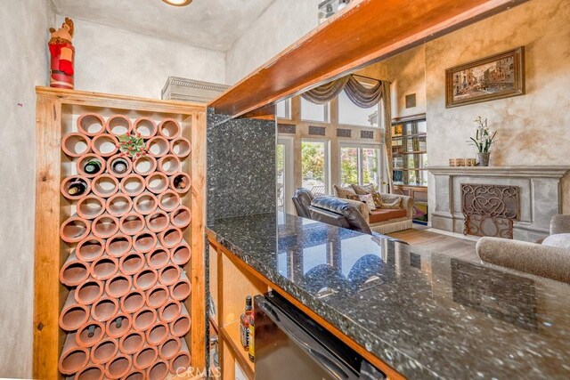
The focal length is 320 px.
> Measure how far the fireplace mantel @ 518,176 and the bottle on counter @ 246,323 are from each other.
14.6 ft
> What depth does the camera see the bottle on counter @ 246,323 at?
4.7 ft
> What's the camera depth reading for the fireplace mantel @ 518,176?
14.0 ft
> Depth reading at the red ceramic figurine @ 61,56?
5.5 ft
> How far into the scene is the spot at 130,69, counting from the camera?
7.2 ft
